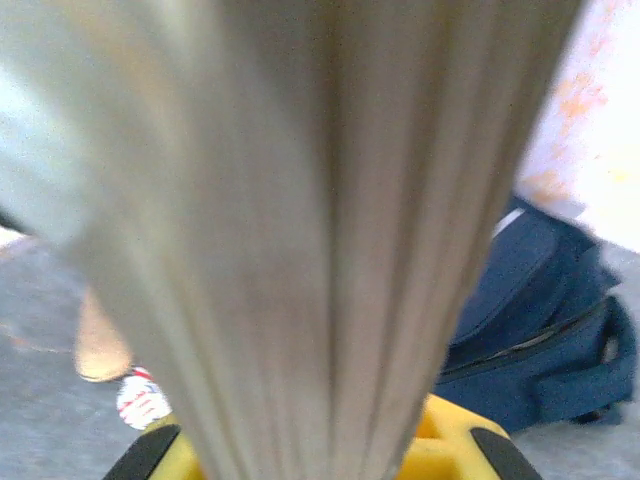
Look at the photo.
Taking the point at (25, 407) as the reference, how far behind it is the point at (625, 221) in depth (centimetres)?
Answer:
9.6
